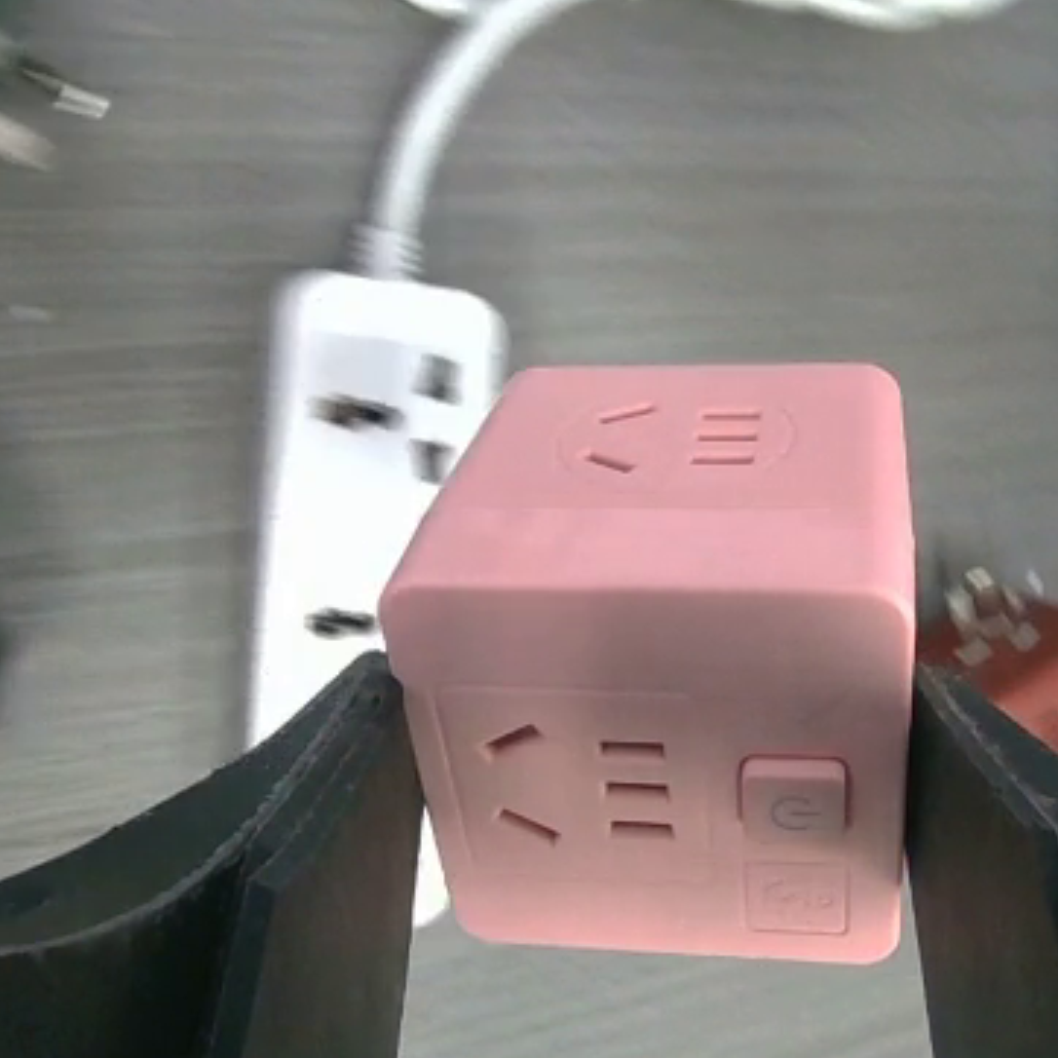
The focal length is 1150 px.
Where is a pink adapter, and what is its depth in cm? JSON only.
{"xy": [647, 615], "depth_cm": 12.0}
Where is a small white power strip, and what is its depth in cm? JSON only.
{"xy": [387, 366], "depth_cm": 26.3}
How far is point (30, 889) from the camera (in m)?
0.07
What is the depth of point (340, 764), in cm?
10.3
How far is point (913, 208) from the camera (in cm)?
34.9
